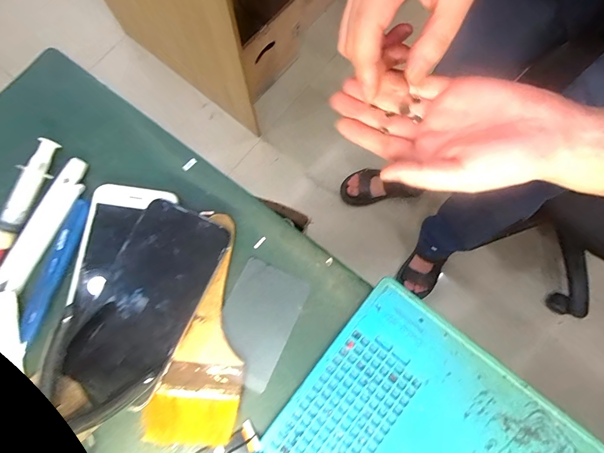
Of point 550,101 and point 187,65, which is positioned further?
point 187,65

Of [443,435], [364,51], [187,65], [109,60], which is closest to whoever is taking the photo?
[364,51]

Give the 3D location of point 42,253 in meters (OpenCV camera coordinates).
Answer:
(-0.201, 0.021, 0.265)

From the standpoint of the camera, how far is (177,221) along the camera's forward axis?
26.2cm

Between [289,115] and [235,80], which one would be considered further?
[289,115]

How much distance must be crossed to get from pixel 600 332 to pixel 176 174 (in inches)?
49.85

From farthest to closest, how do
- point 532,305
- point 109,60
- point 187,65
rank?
point 109,60 → point 532,305 → point 187,65

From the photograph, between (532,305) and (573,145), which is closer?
(573,145)

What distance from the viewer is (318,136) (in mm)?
1114

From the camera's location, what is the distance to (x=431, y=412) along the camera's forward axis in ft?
0.823

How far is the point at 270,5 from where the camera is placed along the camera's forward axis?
41.58 inches

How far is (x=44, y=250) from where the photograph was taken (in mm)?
265

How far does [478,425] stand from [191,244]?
0.824 ft

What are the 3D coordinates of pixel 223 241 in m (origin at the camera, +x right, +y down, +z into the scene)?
(-0.061, 0.011, 0.266)

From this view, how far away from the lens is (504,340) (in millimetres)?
1009

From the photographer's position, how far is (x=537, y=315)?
1.019 meters

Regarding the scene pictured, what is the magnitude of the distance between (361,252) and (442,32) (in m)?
0.864

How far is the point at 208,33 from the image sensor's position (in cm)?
75.8

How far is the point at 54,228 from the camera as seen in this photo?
268mm

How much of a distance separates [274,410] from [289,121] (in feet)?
3.263

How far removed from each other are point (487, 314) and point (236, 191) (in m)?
1.040

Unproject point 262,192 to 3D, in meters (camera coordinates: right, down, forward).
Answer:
(-0.124, -0.105, 1.067)

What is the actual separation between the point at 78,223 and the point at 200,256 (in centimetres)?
9.9
